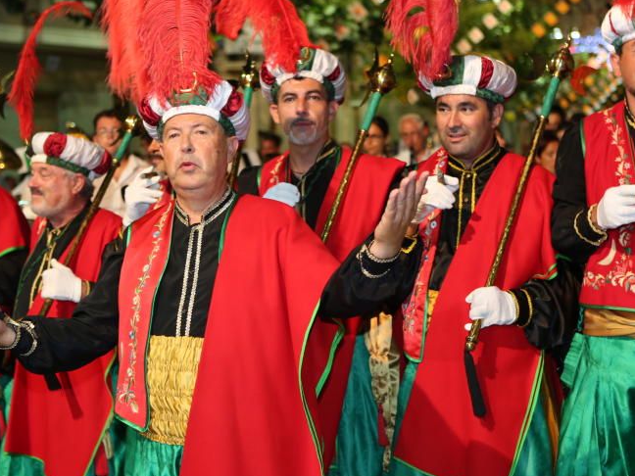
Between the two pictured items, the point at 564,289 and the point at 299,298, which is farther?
the point at 564,289

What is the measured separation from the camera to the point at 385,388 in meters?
5.49

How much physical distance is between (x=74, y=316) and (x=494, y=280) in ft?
5.47

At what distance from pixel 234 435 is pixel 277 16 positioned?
233 cm

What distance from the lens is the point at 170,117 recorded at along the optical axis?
4.21 metres

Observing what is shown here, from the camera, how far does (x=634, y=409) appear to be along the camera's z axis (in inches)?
184

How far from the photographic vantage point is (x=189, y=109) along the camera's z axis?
13.7ft

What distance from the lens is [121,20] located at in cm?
524

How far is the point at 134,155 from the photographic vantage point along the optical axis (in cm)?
968

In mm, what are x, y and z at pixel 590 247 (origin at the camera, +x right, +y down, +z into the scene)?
(1074, 36, 4736)

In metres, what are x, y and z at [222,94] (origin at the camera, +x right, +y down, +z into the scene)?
(-0.33, -0.50, 4.18)

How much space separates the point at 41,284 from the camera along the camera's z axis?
5.55 metres

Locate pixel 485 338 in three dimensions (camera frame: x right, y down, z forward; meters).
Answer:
(0.69, 0.42, 4.98)

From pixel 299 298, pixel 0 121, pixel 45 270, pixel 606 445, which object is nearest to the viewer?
pixel 299 298

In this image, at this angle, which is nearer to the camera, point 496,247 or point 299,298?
point 299,298

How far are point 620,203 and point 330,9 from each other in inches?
359

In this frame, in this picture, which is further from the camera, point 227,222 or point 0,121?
point 0,121

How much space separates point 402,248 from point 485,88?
1551 millimetres

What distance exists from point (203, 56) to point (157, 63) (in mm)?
167

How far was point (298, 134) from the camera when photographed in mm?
5627

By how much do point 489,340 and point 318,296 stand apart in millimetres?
1323

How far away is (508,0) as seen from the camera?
15502 mm

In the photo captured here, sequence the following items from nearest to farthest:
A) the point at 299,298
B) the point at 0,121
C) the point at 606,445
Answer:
the point at 299,298 → the point at 606,445 → the point at 0,121
